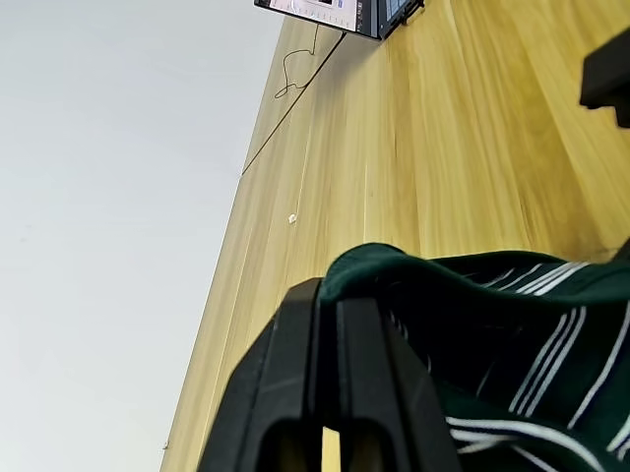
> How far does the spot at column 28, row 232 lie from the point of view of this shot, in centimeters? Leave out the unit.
62.7
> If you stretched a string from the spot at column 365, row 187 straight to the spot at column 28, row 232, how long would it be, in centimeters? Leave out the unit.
72.3
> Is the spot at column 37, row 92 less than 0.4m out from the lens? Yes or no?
No
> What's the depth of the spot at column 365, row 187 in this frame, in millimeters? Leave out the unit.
377
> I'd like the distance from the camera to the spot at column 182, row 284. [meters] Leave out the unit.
0.790
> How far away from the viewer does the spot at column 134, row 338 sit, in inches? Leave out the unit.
27.6
